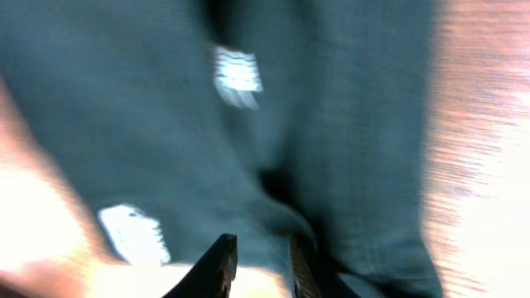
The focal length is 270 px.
### Should the camera pan left to bring the tiny white logo seen at (133,230) to the centre of the shot? Return JSON.
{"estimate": "yes"}

### A crop window starts centred on the image; to bring it closer to the tiny white logo seen at (133,230), should it slide left or right? Return JSON.
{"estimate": "left"}

